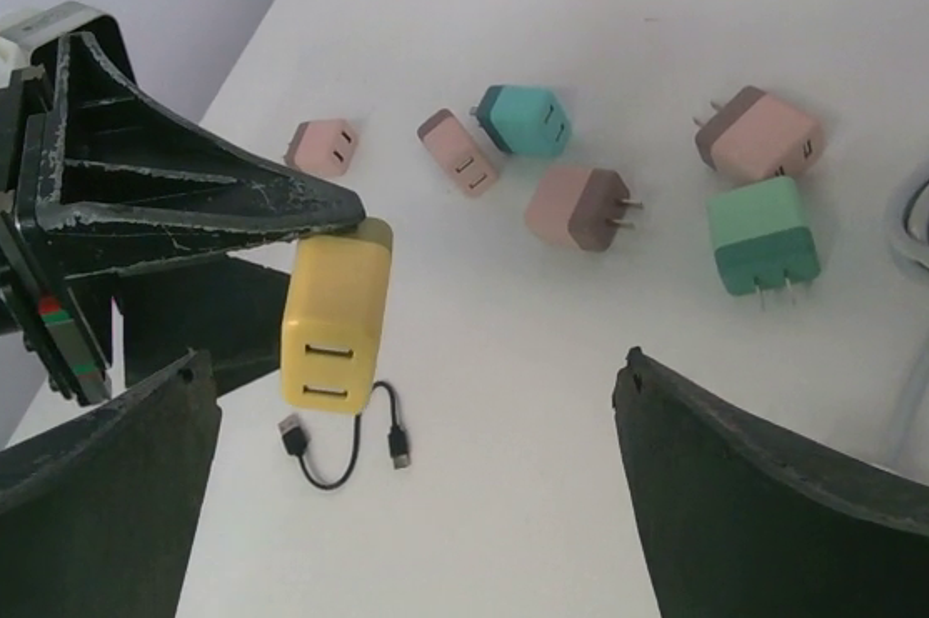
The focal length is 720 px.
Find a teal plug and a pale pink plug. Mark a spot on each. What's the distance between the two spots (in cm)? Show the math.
Teal plug: at (524, 122), depth ~ 42.4 cm
Pale pink plug: at (451, 144), depth ~ 44.5 cm
Difference across the image ~ 4.3 cm
Depth difference = 44.5 - 42.4 = 2.1 cm
Total distance = sqrt(difference across the image**2 + depth difference**2) = sqrt(4.3**2 + 2.1**2) = 4.8 cm
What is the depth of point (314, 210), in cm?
20.0
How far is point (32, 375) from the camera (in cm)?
70.1
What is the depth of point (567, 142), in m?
0.45
